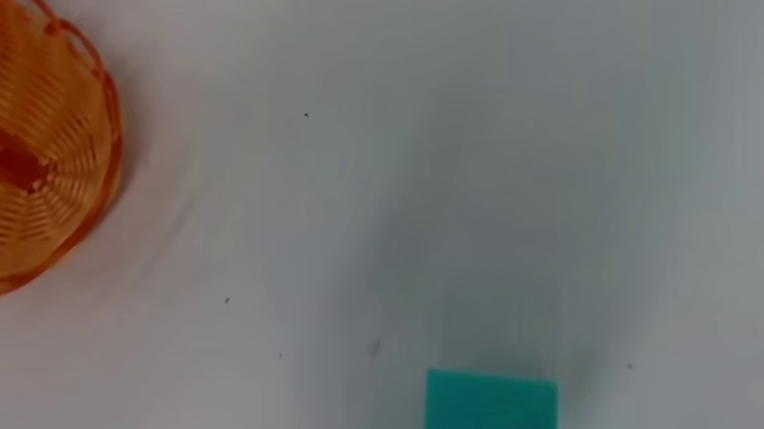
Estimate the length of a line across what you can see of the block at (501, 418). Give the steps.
Actual size ≈ 4.3 cm
Endpoints: (424, 418), (558, 418)
Size in the image = 558 − 424 = 134 px
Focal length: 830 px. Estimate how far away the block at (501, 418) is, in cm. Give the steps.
Depth = focal length × actual size / size in the image = 830 × 4.3 / 134 = 26.6 cm
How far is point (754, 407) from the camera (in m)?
0.303
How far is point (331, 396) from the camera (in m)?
0.323
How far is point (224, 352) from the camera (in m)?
0.330
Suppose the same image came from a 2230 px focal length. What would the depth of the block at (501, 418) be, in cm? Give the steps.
Depth = focal length × actual size / size in the image = 2230 × 4.3 / 134 = 71.6 cm
